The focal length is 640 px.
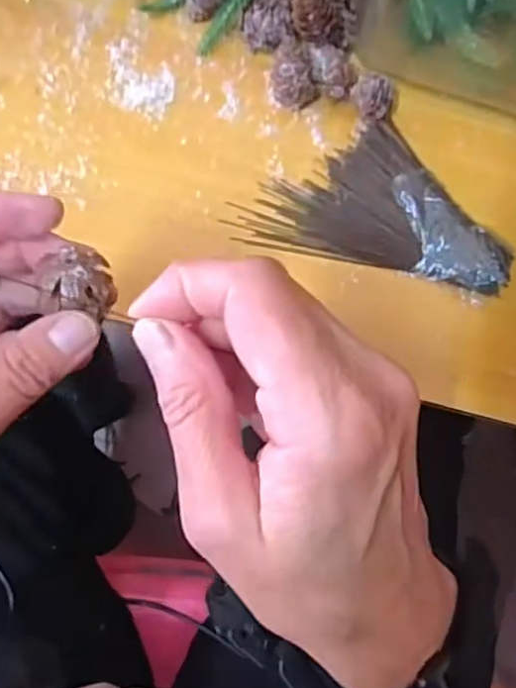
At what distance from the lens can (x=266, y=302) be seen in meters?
0.161

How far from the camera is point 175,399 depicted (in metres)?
0.176

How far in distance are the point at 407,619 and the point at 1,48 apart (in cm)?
36.3

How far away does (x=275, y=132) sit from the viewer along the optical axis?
37.6 cm

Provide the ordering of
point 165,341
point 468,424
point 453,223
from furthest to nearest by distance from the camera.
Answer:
point 468,424 → point 453,223 → point 165,341

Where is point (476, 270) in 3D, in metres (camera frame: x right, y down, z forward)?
(0.121, -0.040, 0.355)

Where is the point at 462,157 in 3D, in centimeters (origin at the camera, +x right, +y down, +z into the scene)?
(11.9, -10.9, 37.7)

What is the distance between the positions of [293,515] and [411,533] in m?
0.044

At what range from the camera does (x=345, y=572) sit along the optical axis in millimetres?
165

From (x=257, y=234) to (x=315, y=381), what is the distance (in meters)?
0.222

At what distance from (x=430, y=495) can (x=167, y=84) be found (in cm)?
29.9

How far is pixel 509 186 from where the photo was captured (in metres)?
0.374

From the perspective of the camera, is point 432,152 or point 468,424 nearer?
point 432,152

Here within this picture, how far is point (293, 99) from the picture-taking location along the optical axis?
366 mm

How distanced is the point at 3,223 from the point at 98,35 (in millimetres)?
228

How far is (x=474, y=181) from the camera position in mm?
374

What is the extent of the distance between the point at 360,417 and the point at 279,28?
28.7 centimetres

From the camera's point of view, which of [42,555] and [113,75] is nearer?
[113,75]

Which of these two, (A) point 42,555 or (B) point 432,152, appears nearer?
(B) point 432,152

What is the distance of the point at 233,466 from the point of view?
17.2 centimetres

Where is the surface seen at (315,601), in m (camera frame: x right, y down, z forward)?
(0.015, 0.068, 0.168)

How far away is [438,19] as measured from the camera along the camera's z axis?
356 millimetres

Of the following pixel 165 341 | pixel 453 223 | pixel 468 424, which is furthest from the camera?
pixel 468 424
